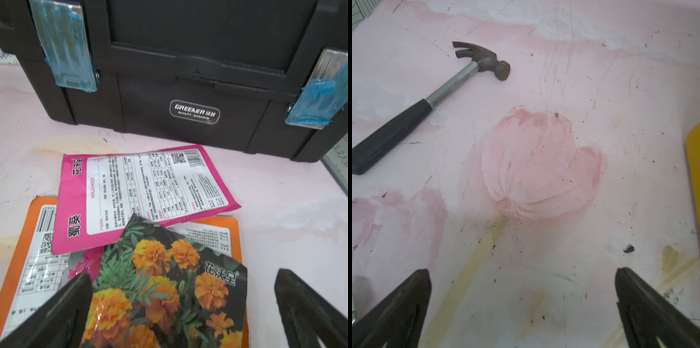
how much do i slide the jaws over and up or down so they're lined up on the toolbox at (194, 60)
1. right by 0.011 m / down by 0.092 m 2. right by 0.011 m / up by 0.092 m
2
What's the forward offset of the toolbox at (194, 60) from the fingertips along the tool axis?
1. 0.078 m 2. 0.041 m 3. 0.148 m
3
